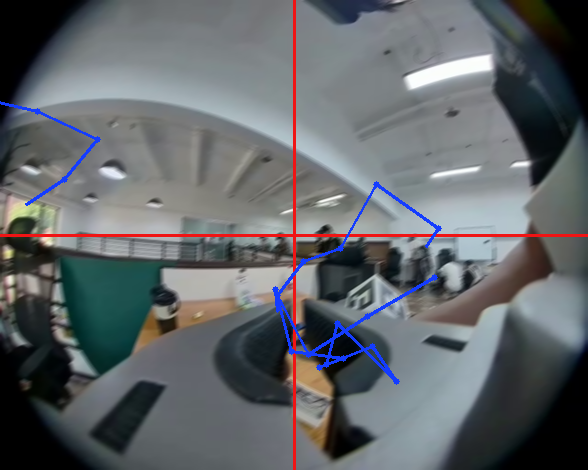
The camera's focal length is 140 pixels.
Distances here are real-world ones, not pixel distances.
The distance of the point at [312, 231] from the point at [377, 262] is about 2.74 m.
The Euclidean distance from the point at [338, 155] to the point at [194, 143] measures 3.48 m.
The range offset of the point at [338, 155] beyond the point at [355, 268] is 0.66 m.
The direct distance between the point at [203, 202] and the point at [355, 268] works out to 5.75 m.
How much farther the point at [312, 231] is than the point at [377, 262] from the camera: 1.68 m.
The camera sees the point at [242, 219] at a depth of 5.58 m.
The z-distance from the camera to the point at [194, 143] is 2.67 m.
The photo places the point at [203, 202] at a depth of 4.84 m.
